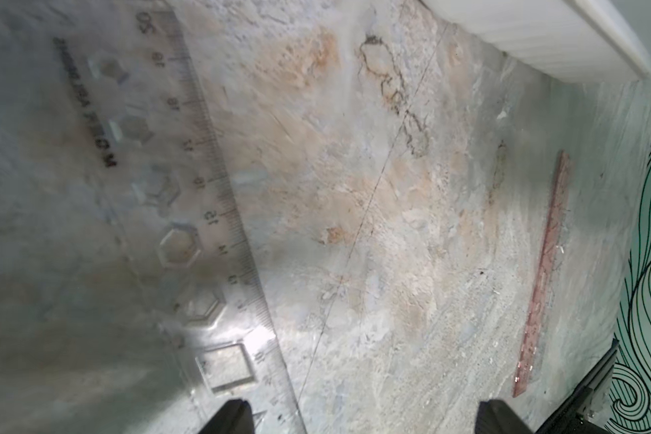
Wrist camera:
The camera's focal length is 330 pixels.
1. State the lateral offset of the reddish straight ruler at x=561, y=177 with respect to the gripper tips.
I'd say 175 mm right.
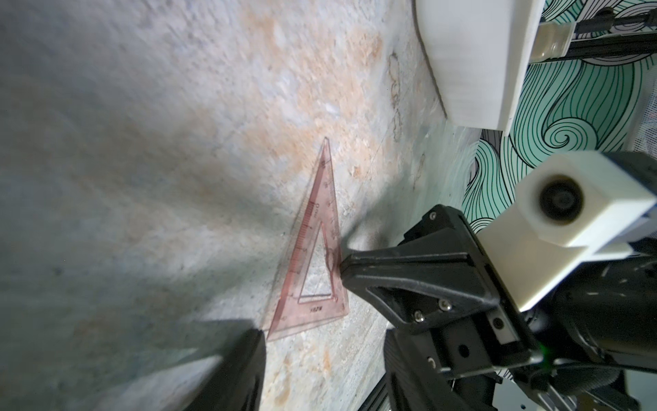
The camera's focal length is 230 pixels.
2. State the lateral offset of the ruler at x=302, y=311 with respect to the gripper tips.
I'd say 11 mm left.
